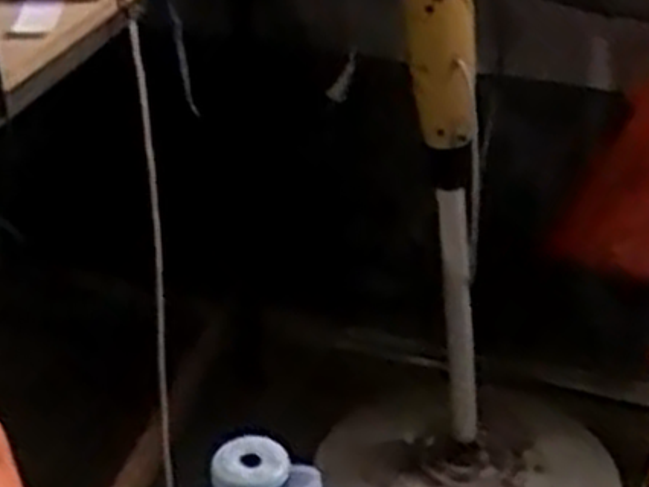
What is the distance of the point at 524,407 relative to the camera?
164.3 centimetres

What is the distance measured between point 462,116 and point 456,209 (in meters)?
0.12

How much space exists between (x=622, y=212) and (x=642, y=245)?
56 mm

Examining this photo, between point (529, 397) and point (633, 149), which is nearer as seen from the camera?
point (633, 149)

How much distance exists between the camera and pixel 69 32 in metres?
1.02

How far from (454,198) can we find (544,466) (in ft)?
1.19

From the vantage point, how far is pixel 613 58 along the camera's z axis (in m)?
1.44

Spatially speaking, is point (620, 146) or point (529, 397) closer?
point (620, 146)

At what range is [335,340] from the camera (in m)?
1.71

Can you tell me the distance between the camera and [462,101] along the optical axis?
4.050ft

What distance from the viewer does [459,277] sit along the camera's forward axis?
1.37 meters

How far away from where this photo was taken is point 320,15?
147.4cm

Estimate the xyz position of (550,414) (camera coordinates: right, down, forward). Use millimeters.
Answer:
(318, 241, 1617)

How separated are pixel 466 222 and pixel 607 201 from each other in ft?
0.83

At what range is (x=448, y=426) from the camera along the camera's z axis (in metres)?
1.49

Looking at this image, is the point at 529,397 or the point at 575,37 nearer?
the point at 575,37

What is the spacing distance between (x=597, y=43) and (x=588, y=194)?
19.2 centimetres

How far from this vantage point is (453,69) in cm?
120.9

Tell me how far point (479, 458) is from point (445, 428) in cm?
7.2

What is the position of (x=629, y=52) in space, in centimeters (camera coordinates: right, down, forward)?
(37.7, -23.6, 142.1)

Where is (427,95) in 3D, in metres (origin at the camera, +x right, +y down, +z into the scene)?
(0.110, -0.159, 1.247)
